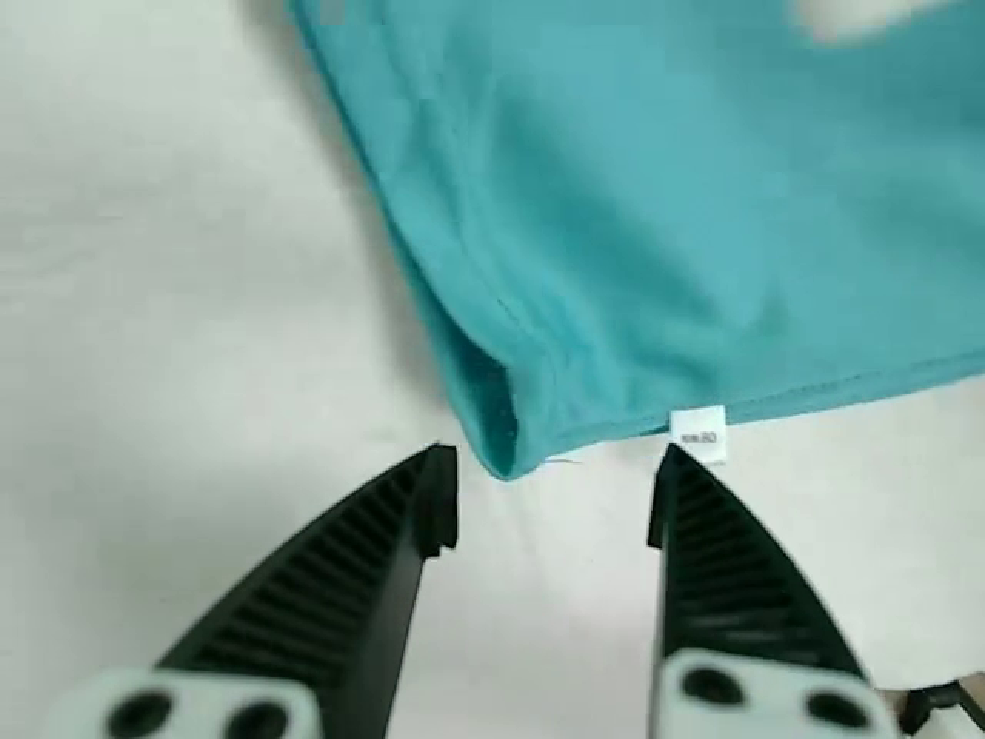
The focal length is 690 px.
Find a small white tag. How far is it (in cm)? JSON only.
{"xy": [701, 431], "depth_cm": 19.0}
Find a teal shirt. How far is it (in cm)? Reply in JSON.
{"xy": [662, 200], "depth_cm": 16.4}
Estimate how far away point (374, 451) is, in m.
0.19
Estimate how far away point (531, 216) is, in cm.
16.6
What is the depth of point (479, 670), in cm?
23.0
